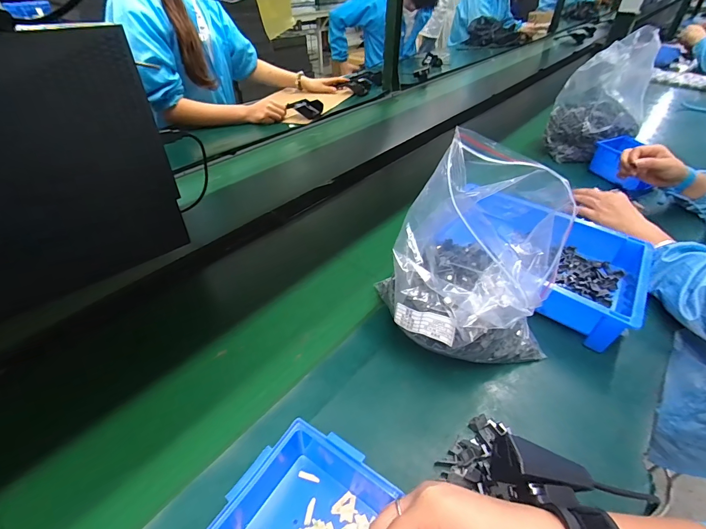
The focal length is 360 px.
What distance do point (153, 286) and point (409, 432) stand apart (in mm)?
462

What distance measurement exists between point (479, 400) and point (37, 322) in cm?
58.9

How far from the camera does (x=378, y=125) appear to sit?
149.7cm

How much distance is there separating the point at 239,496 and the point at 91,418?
38.8 cm

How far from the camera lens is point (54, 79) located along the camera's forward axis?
1.306 feet

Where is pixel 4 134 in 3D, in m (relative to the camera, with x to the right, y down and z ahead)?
(-0.383, -0.142, 0.392)

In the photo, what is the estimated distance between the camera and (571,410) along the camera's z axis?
43.6 centimetres

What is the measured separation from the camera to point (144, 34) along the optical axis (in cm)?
99.5

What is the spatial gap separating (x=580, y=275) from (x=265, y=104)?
1.03 metres

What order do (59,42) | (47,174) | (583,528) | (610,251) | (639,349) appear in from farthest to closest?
(610,251) → (639,349) → (47,174) → (59,42) → (583,528)

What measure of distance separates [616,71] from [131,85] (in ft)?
3.53

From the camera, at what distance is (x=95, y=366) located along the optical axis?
0.54 meters

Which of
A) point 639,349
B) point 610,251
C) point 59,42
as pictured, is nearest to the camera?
point 59,42

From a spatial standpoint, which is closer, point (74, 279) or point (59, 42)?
point (59, 42)

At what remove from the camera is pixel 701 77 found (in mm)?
1644

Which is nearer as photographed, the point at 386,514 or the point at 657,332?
the point at 386,514

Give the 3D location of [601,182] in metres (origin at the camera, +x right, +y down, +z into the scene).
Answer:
(0.608, -0.201, 0.873)

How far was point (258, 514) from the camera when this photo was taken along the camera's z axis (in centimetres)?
33.1

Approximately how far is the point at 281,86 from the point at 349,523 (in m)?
1.53

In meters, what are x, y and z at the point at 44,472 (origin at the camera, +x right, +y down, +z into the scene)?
(-0.304, 0.205, 0.351)

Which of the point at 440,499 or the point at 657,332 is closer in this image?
the point at 440,499

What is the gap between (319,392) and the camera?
16.65 inches

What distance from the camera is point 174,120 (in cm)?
111.1
